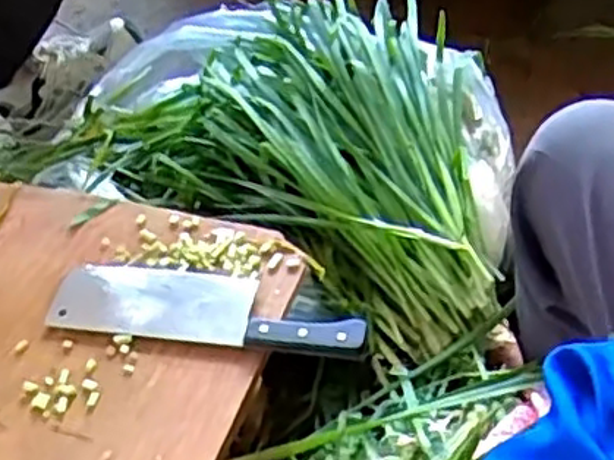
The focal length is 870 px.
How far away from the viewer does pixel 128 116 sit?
42.62 inches

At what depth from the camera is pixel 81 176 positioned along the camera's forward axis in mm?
1019

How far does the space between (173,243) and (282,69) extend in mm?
254

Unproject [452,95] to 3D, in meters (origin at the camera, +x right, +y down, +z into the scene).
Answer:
(0.151, -0.140, 0.903)

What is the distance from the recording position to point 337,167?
83.9 cm

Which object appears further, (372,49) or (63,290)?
(372,49)

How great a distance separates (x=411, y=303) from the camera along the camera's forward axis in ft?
2.610

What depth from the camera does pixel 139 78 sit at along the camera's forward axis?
3.836 ft

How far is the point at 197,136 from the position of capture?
3.244 feet

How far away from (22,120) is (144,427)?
679mm

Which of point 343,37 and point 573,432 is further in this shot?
point 343,37

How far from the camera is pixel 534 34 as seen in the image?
52.73 inches

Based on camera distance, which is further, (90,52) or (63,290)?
(90,52)

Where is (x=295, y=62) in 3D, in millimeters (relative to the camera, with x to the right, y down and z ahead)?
(-12, -182, 949)

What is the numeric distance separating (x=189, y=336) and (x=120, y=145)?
38.2 cm

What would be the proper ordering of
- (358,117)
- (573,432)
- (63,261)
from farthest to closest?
(358,117) → (63,261) → (573,432)

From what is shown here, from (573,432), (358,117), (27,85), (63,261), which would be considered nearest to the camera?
(573,432)

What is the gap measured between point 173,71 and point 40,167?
0.221 m

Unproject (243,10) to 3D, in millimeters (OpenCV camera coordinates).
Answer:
(-74, -260, 1041)

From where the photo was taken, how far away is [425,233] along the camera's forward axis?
2.556ft

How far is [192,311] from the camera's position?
732 mm

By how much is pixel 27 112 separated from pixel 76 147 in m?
0.204

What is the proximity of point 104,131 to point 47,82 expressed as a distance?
22.5 cm
